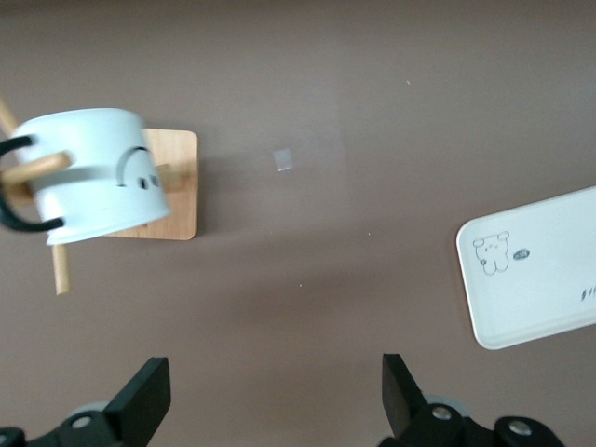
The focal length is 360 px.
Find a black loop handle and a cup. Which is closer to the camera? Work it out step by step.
Black loop handle: pixel (9, 219), depth ≈ 22.8 cm
Cup: pixel (108, 193), depth ≈ 26.1 cm
Compare the depths: 22.8 < 26.1
Answer: black loop handle
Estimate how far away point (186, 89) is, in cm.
52.2
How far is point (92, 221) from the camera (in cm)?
26.0
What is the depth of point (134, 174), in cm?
27.5
